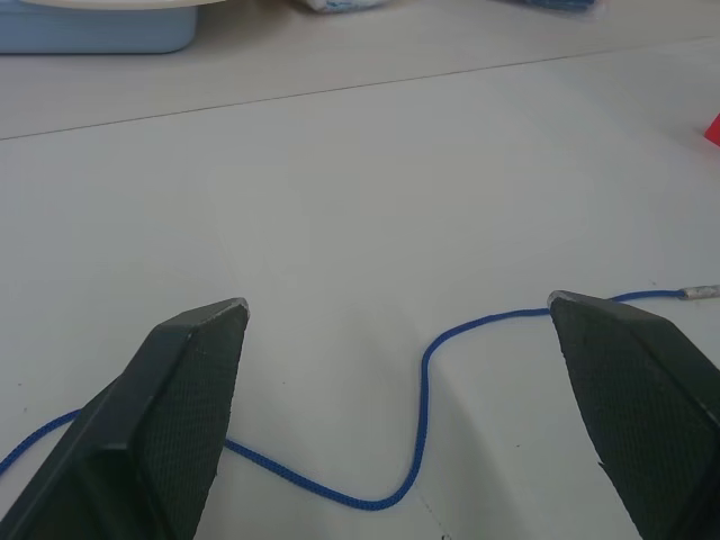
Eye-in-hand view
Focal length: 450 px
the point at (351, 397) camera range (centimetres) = 14.5
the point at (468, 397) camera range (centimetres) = 14.6
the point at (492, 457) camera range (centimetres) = 13.3
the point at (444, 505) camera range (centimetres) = 12.3
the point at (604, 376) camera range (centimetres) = 8.0
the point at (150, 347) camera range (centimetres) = 6.9
